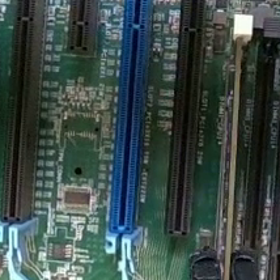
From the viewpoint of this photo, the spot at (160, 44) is 8in away.
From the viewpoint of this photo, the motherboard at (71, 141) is 8in away.
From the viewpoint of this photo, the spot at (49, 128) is 8in away.
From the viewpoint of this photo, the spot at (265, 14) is 7in away.
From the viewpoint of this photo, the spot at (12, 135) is 8in away.
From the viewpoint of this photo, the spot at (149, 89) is 8in away.
